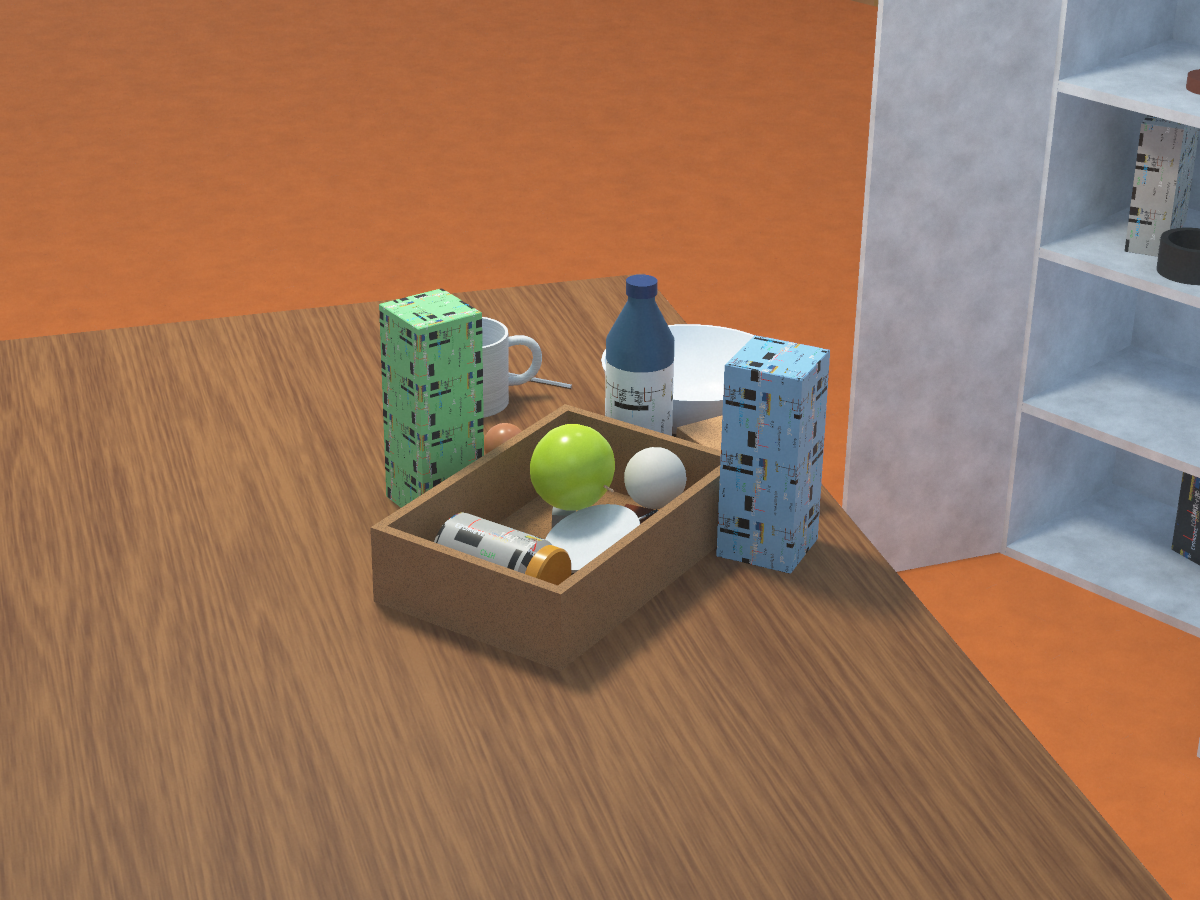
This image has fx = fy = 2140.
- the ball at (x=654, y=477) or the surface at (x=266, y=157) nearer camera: the ball at (x=654, y=477)
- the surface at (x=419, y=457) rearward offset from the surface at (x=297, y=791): 0.35 metres
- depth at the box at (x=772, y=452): 1.90 metres
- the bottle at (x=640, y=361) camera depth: 2.04 metres
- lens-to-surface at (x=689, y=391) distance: 2.27 metres
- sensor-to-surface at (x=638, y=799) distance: 1.64 metres
